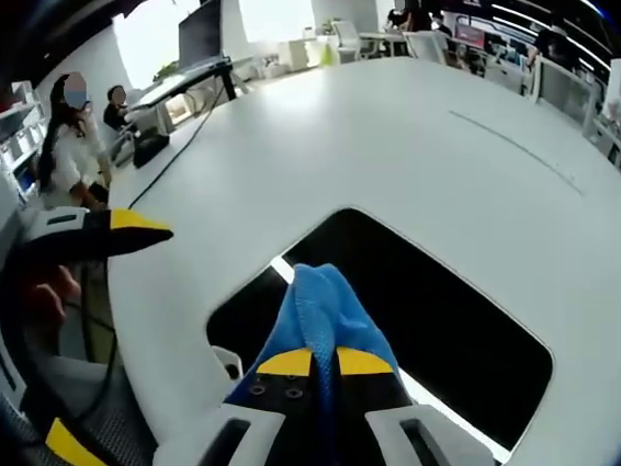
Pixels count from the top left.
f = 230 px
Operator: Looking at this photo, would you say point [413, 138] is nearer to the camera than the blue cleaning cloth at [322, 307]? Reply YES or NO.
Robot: NO
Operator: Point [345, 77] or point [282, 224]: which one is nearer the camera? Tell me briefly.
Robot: Point [282, 224] is nearer.
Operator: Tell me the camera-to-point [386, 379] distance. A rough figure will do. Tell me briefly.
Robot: Around 70 millimeters.
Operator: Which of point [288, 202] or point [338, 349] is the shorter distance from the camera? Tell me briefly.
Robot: Point [338, 349] is closer.
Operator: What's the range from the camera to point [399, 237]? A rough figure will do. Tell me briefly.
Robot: Looks like 172 millimeters.
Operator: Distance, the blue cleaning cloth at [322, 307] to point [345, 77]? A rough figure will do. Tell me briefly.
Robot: About 602 millimeters.
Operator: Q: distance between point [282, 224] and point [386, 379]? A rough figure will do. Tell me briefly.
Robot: Somewhere around 156 millimeters.
